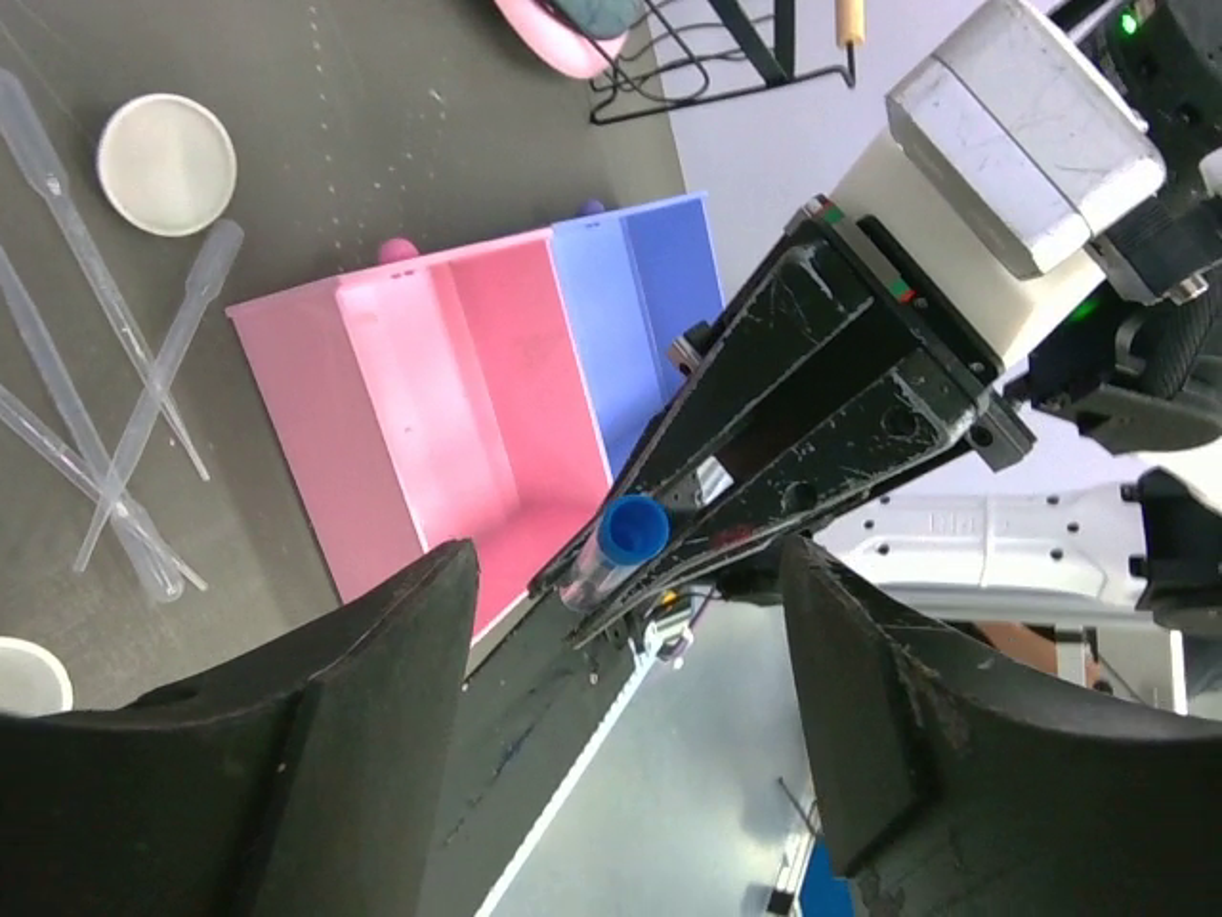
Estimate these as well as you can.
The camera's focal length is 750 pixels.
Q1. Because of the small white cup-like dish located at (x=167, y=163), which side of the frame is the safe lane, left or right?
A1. right

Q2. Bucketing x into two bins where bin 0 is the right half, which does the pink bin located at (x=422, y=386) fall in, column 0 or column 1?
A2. column 1

